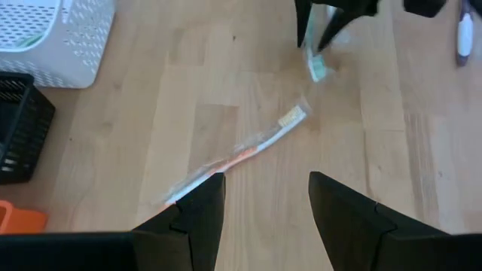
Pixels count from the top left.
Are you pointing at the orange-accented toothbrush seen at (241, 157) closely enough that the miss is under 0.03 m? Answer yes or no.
No.

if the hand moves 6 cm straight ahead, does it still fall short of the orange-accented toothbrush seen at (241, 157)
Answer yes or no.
Yes.

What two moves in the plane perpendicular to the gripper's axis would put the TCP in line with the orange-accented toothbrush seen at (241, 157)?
Left 0.012 m and down 0.052 m.

